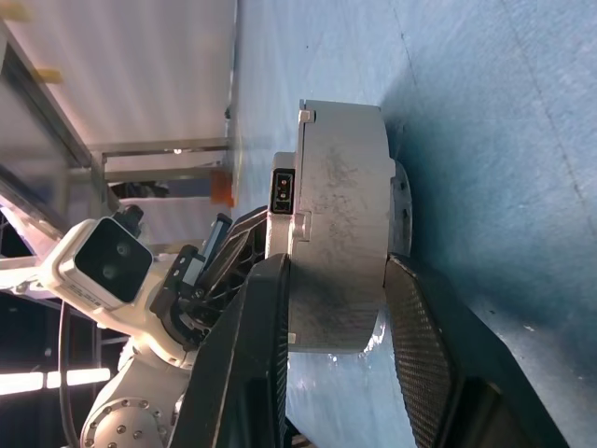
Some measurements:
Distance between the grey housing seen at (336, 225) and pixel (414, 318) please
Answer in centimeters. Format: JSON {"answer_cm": 3.2}
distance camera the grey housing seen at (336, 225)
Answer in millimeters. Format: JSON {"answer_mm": 98}
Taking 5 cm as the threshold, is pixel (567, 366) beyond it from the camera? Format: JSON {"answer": true}
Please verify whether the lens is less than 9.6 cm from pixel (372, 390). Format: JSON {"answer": false}
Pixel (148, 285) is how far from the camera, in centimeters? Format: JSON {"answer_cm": 22.4}
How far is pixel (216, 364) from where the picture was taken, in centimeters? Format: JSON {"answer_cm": 6.3}
